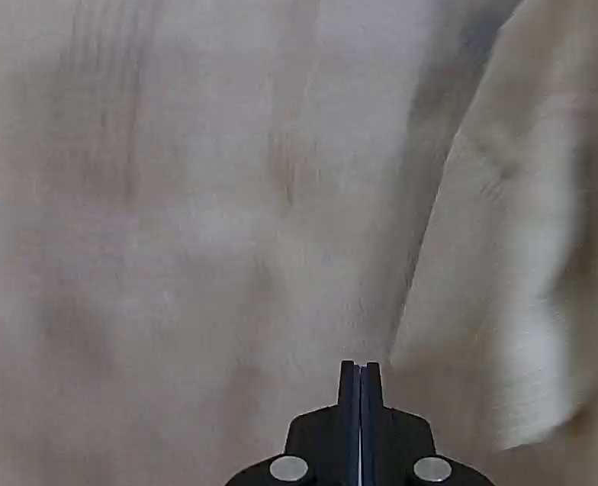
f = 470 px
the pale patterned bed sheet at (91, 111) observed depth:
187 mm
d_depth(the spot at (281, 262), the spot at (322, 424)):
88 mm
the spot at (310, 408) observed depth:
181 mm
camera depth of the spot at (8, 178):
199 mm
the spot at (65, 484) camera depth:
209 mm
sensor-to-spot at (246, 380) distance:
186 mm
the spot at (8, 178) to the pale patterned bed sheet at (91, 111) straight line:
60 mm
